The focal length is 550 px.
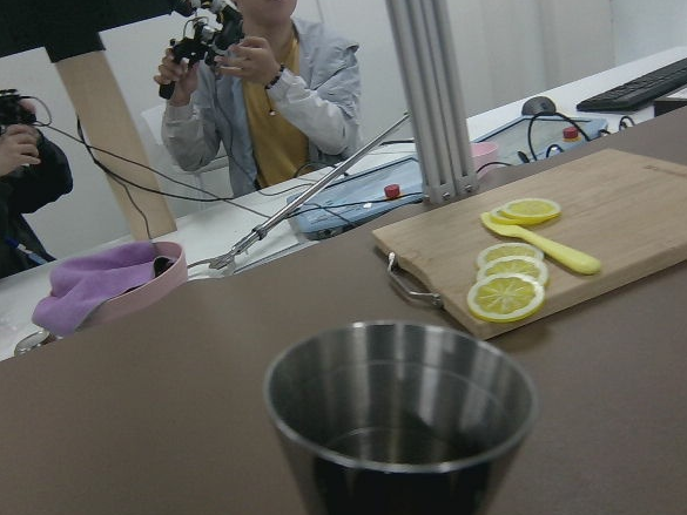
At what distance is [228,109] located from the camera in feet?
4.508

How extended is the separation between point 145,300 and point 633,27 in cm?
221.3

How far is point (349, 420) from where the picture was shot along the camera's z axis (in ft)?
0.754

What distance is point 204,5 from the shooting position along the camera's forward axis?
114.2 centimetres

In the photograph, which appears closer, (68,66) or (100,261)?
(100,261)

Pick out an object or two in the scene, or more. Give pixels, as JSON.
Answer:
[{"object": "person", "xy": [261, 97]}]

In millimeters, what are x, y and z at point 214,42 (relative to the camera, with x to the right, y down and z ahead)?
(-270, -450, 1136)

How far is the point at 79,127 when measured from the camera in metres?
1.122

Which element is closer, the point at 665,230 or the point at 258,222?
the point at 665,230

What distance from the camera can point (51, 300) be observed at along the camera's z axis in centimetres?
71.2

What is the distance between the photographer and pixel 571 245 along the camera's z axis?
1.608ft

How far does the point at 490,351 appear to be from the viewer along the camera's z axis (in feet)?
0.727

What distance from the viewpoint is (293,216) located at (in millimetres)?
1028

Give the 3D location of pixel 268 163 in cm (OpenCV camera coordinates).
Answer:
(-19.5, -24.4, 141.5)

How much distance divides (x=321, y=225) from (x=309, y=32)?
66.0 centimetres

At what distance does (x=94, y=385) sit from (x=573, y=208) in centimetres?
49.7

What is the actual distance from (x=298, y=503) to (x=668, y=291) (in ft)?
1.051

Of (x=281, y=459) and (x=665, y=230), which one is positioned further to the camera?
(x=665, y=230)
